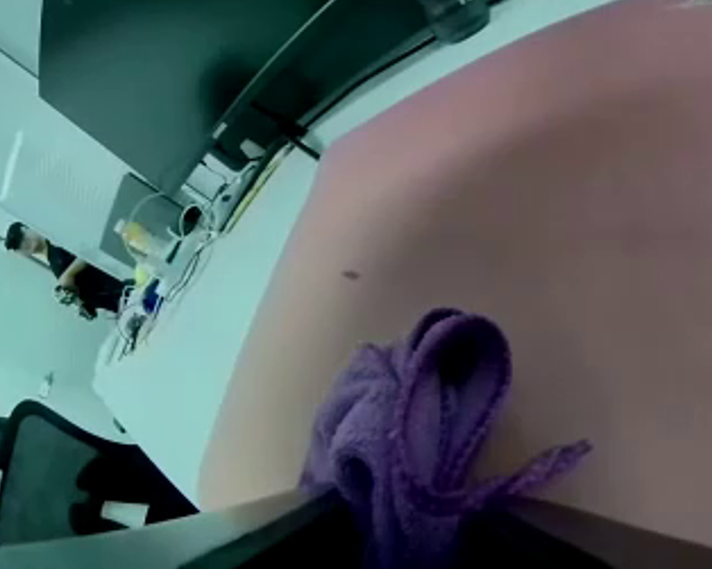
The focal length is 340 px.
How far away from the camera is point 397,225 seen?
0.720 ft

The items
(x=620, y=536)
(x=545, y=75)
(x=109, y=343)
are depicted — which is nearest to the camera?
(x=620, y=536)

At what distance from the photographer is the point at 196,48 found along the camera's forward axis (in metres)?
0.375

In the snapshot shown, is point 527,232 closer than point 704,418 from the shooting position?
No

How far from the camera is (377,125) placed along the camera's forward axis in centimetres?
34.8

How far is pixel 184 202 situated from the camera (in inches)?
39.00

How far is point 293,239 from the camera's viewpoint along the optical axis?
13.21 inches

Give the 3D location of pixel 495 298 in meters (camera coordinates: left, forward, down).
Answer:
(-0.059, 0.138, 0.005)

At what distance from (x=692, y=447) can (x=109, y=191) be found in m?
1.400

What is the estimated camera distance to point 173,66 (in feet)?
1.341

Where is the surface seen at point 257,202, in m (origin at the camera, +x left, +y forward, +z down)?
(0.160, 0.554, -0.133)

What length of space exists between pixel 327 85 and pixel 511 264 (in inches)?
21.01

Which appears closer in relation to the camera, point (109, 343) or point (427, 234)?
point (427, 234)

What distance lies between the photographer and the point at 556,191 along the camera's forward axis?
14.2 cm

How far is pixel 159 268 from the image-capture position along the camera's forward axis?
69.5cm

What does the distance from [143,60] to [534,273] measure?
0.556 m

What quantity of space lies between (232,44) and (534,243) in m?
0.409

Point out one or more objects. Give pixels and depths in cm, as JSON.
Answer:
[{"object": "cloth", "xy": [418, 418], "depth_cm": 7.7}]
